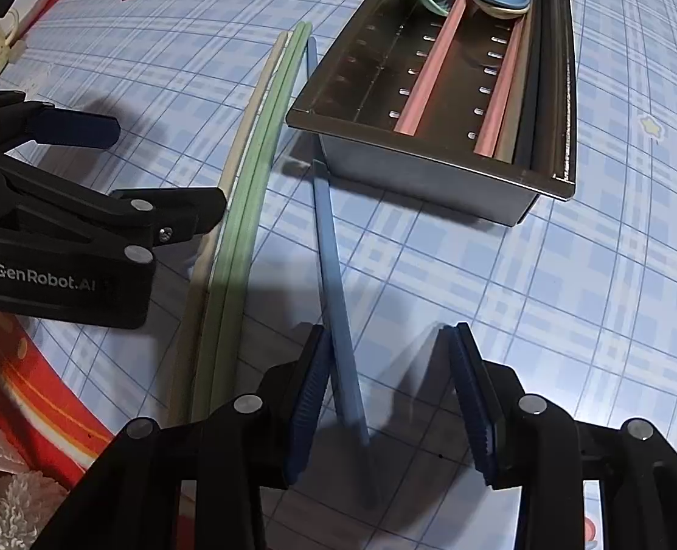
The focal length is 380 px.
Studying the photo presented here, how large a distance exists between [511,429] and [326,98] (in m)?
0.12

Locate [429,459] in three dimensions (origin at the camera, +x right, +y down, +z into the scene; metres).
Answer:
(0.029, 0.065, 0.116)

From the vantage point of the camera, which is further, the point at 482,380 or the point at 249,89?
the point at 249,89

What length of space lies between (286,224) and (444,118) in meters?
0.09

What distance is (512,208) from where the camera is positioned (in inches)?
4.80

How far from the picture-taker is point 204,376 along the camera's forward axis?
0.435 feet

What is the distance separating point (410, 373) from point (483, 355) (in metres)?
0.03

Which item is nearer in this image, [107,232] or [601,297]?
[107,232]

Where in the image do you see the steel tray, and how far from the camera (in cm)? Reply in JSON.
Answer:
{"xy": [564, 90], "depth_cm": 10.7}

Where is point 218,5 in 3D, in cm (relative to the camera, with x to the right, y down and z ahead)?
(-9.7, -19.3, 21.3)

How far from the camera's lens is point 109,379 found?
140mm

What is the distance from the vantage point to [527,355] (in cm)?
12.1

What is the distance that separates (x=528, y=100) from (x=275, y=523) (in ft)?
0.69

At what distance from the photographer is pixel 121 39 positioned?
22.2 cm

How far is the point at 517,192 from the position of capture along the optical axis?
0.361 feet

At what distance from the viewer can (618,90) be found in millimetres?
149

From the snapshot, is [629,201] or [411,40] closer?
[629,201]

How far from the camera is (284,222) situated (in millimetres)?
150

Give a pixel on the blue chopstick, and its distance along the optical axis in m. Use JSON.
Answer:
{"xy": [329, 260], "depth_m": 0.142}
